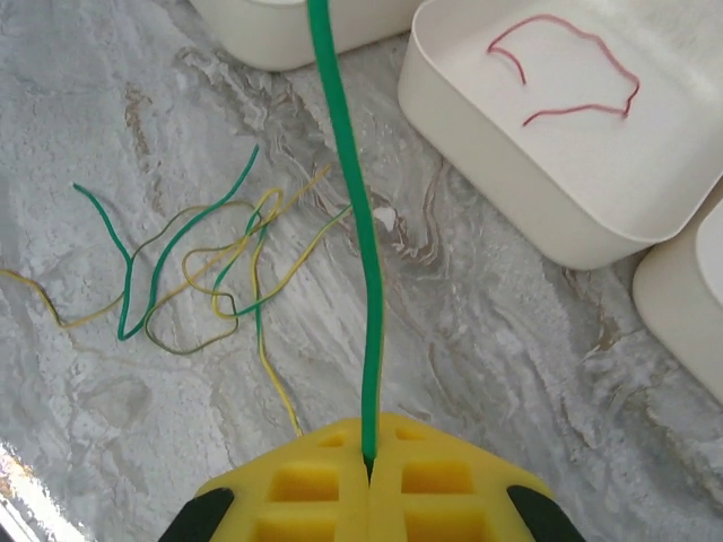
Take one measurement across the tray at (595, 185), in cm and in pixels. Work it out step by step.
Actual size: about 24.2 cm
Edge pixels: (410, 40), (696, 209)
Size in pixels = sqrt((696 - 410)^2 + (209 - 40)^2) = 332 px
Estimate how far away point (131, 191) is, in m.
0.313
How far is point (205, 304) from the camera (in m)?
0.293
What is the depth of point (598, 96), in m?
0.454
